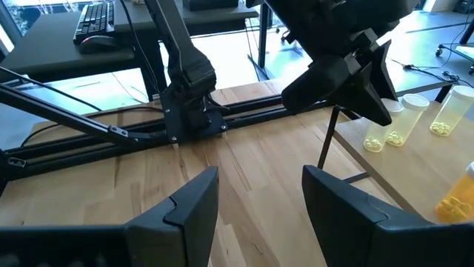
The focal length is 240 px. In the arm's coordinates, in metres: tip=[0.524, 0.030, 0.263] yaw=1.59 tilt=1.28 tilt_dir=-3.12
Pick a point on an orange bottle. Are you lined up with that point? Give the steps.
Orange bottle: at (455, 208)
Where the gripper would land, going straight down: below the image
Gap right in the image ≈ 0.179 m
Gap up in the image ≈ 0.054 m
Image right, in the arm's axes = (cos(yaw), sin(yaw)) = (cos(1.59), sin(1.59)) = (-0.019, 1.000)
Image up, in the arm's axes = (-sin(yaw), cos(yaw)) = (-1.000, -0.019)
Move = gap right × image right + gap up × image up = 0.179 × (-0.019, 1.000) + 0.054 × (-1.000, -0.019) = (-0.057, 0.178) m
Target = tip + move = (0.524, 0.030) + (-0.057, 0.178) = (0.467, 0.208) m
Length of the move = √((-0.057)² + 0.178²) = 0.187 m
Lined up (within 0.02 m)? 0.187 ≥ 0.02, so no
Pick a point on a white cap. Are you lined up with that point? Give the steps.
White cap: at (415, 102)
Where the gripper would land, going straight down: below the image
Gap right in the image ≈ 0.182 m
Gap up in the image ≈ 0.157 m
Image right, in the arm's axes = (cos(yaw), sin(yaw)) = (cos(1.59), sin(1.59)) = (-0.019, 1.000)
Image up, in the arm's axes = (-sin(yaw), cos(yaw)) = (-1.000, -0.019)
Move = gap right × image right + gap up × image up = 0.182 × (-0.019, 1.000) + 0.157 × (-1.000, -0.019) = (-0.160, 0.179) m
Target = tip + move = (0.524, 0.030) + (-0.160, 0.179) = (0.364, 0.209) m
Length of the move = √((-0.160)² + 0.179²) = 0.240 m
Lined up (within 0.02 m)? 0.240 ≥ 0.02, so no
